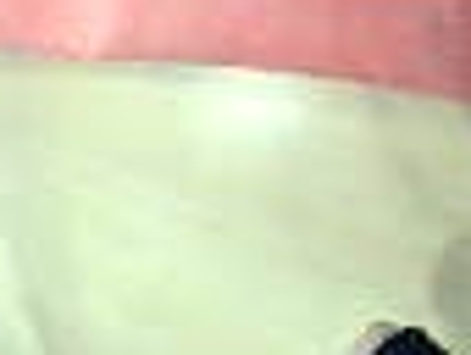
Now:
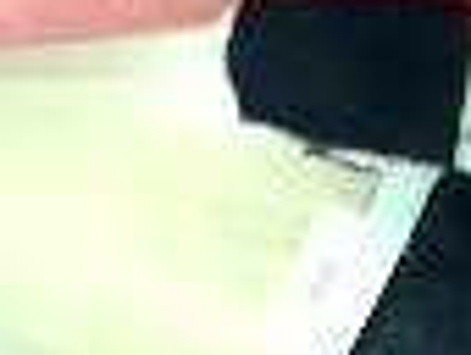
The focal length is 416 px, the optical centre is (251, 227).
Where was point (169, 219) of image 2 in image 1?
[333, 247]
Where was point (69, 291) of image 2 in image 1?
[199, 303]
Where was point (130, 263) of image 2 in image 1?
[280, 282]
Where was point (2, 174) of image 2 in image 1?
[157, 194]
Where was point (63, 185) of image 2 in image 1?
[229, 211]
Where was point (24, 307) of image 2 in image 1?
[136, 316]
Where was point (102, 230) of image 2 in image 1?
[259, 252]
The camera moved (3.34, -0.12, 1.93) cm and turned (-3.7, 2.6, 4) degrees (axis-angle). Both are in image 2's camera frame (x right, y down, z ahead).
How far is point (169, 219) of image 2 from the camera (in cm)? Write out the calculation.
In image 1: (333, 247)
Lens distortion: small
Without the rotation = (333, 247) rotated by (3.7, -2.6, -4) degrees = (314, 215)
Parallax in x = 314 - 169 = 145 px
Pixels from centre = 314 - 251 = 63 px
Depth = (focal length · move right - pixels from centre · move ahead) / parallax = (416 · 3.34 - 63 · 1.93) / 145 = (1389.44 - 121.59) / 145 = 1267.85 / 145 = 8.7 cm
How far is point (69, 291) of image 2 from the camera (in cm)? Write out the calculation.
In image 1: (199, 303)
Lens distortion: too large to triangulate
Depth by eye ≈ 12.1 cm
